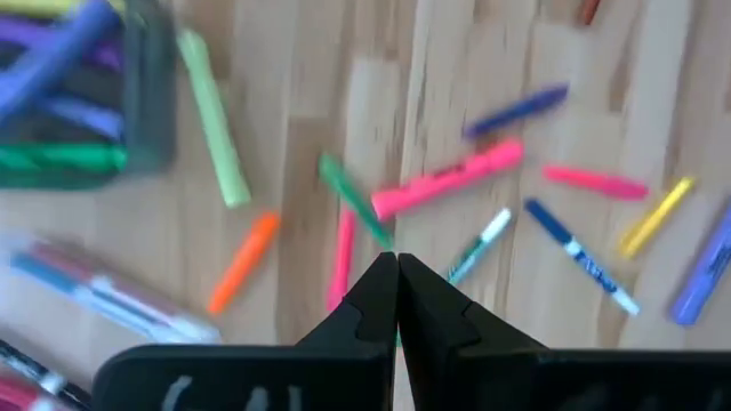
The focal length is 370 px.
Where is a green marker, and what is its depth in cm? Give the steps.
Position in the image: (355, 200)
Edge pixels: (319, 158), (392, 241)
Size in pixels = sqrt((392 - 319)**2 + (241 - 158)**2) = 111 px
True size ~ 8.4 cm
Distance = focal length * true size / size in pixels = 370 * 8.4 / 111 = 28.0 cm
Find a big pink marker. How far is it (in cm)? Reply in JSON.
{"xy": [447, 180], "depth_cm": 27.2}
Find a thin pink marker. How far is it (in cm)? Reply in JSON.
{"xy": [342, 257], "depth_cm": 28.5}
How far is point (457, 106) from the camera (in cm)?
28.4
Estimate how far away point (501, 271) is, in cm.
29.9
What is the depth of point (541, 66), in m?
0.287
